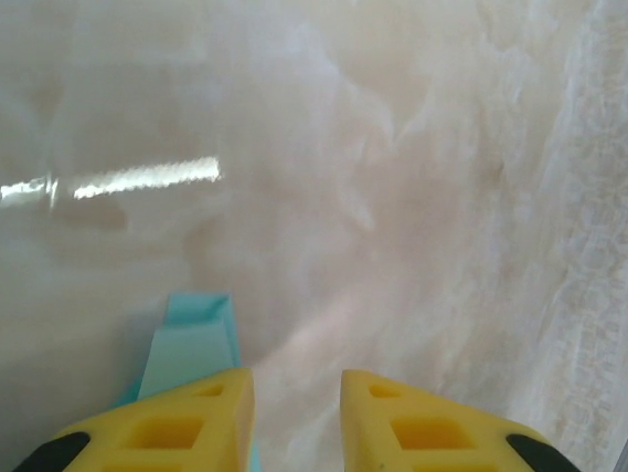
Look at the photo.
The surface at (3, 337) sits 2.5 inches from the camera.
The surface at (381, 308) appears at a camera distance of 5.2 inches.
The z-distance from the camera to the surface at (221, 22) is 3.2 inches.
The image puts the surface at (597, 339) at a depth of 13.4 inches.
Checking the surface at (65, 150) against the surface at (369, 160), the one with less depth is the surface at (65, 150).
